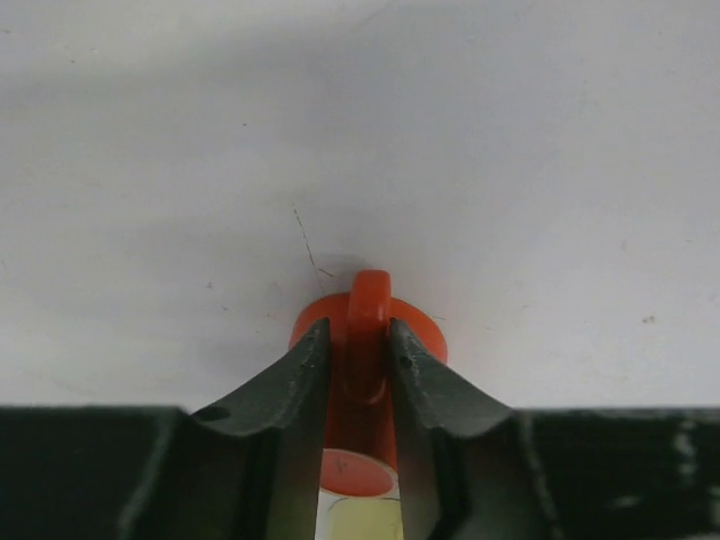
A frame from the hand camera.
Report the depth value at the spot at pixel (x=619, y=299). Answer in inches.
about 5.9 in
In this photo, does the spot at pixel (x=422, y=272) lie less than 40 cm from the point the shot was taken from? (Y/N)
Y
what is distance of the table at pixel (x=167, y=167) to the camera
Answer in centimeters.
about 14.6 cm
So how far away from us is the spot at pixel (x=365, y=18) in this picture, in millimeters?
about 107 mm
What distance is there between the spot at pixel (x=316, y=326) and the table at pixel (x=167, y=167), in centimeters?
about 7.2 cm
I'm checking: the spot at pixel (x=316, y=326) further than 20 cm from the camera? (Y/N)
N
